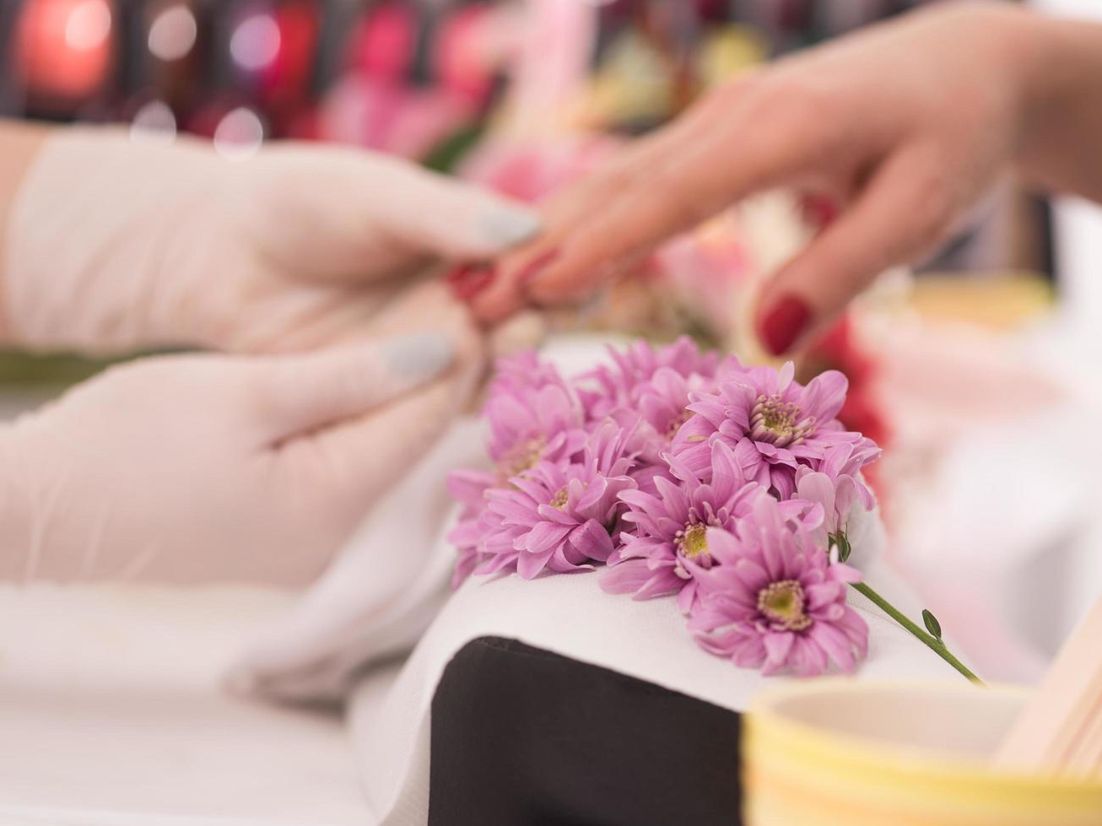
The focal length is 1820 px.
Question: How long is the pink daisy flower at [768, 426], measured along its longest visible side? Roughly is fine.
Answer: roughly 5 cm

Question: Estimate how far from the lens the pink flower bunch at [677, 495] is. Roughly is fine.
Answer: roughly 43 cm

